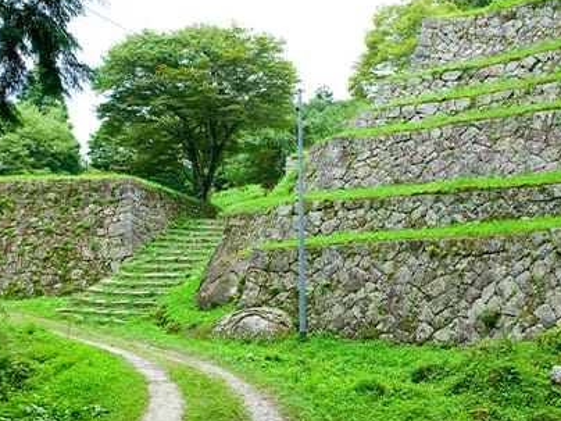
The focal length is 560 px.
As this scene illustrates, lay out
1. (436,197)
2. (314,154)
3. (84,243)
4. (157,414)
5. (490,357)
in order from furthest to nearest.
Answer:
(84,243) → (314,154) → (436,197) → (490,357) → (157,414)

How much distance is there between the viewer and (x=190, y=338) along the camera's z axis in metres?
13.6

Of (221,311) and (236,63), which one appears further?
(236,63)

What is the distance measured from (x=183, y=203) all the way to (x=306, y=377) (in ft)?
54.1

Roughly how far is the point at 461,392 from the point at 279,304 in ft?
21.0

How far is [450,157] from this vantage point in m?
14.5

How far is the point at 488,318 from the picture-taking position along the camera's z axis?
1025 centimetres

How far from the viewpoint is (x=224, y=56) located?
22647 millimetres

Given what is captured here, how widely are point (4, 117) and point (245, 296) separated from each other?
9.96m

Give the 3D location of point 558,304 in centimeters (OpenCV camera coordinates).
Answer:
(474, 160, 958)

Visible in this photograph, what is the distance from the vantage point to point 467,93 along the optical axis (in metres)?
15.9

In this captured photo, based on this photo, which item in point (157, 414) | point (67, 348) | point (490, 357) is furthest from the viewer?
point (67, 348)

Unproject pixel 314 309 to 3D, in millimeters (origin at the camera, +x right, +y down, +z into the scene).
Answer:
(768, 2207, 12754)

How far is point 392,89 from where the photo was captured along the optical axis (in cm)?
1841

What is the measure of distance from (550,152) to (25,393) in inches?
461

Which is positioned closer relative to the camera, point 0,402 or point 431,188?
point 0,402

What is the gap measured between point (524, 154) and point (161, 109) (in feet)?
50.1

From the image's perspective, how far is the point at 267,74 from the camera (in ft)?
75.7

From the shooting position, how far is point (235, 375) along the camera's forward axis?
9.60 m

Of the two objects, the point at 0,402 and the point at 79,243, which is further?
the point at 79,243

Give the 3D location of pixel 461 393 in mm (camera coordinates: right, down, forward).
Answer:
(2366, 2384, 7419)

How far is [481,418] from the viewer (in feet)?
21.0

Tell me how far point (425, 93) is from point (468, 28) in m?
3.47
